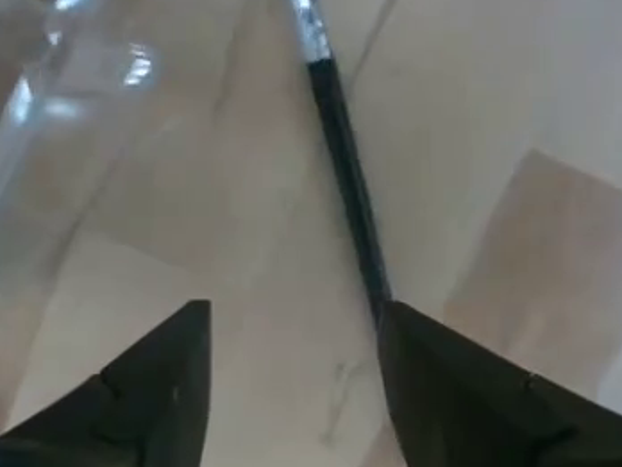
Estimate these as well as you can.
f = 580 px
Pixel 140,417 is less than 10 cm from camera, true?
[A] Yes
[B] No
A
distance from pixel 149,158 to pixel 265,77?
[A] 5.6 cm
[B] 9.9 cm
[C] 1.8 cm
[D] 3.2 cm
D
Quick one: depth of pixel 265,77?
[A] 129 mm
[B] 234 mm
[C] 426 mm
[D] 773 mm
A
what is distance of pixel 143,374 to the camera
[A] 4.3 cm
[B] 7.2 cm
B
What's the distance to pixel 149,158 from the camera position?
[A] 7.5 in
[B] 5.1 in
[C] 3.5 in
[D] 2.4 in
B
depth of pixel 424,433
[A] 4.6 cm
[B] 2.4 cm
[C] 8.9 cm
C
